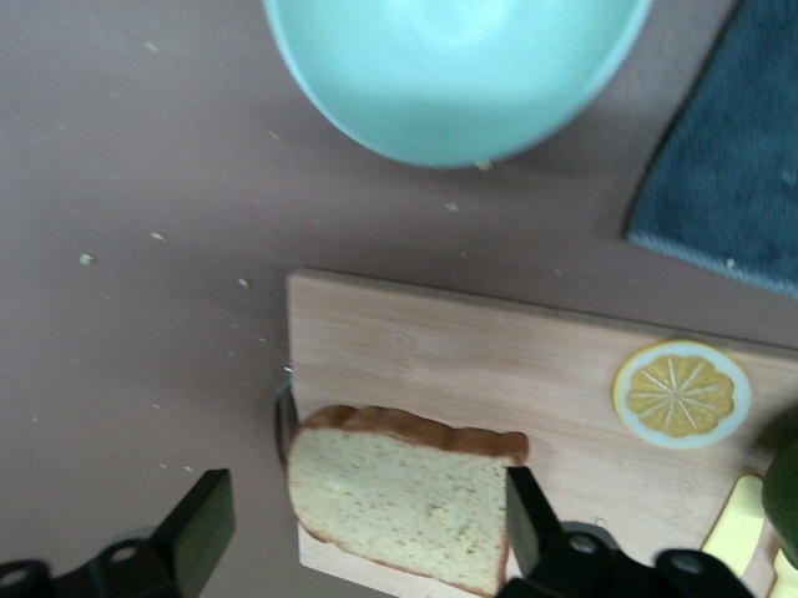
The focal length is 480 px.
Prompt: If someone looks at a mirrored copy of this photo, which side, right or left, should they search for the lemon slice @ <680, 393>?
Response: left

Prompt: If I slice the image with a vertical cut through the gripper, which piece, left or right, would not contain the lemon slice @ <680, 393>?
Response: left

